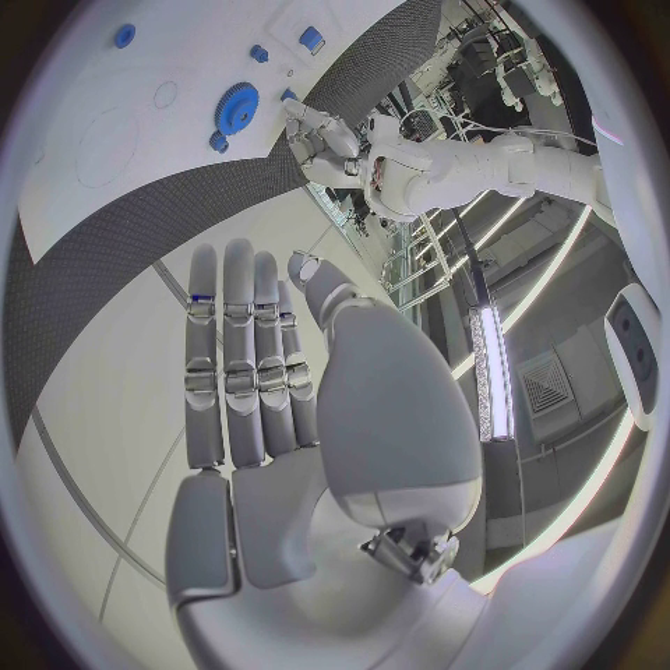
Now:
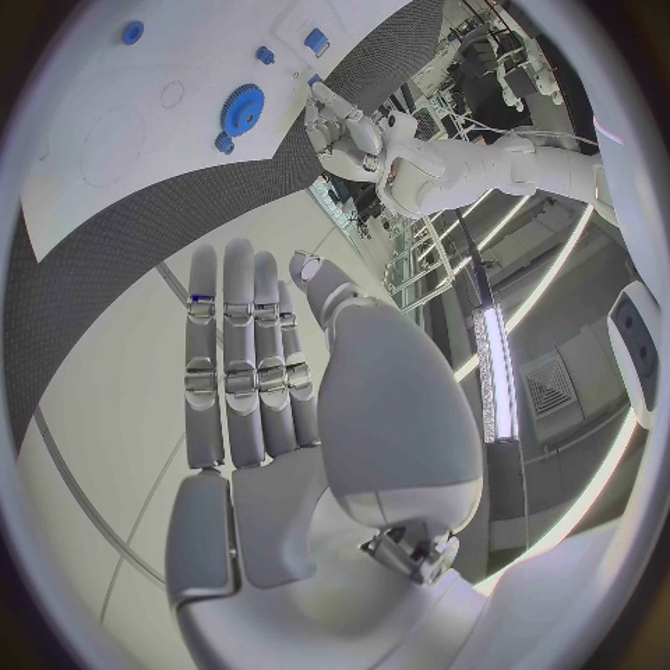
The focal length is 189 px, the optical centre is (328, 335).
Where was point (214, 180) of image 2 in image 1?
[209, 179]
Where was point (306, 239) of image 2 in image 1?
[303, 238]
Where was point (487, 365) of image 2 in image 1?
[483, 361]
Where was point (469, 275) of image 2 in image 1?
[466, 274]
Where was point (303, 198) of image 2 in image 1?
[301, 196]
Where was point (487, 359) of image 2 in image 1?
[483, 355]
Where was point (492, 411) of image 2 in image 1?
[487, 409]
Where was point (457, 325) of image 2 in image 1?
[454, 324]
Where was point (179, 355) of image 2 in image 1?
[177, 354]
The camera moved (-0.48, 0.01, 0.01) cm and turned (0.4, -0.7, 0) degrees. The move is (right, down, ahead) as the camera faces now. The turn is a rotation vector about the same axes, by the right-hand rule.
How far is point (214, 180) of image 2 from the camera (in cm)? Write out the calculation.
Match in image 1: (209, 179)
Lens distortion: too large to triangulate
Estimated depth ≈ 21.7 cm
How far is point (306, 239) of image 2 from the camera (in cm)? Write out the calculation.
Match in image 1: (303, 238)
Lens distortion: too large to triangulate
Estimated depth ≈ 125.6 cm
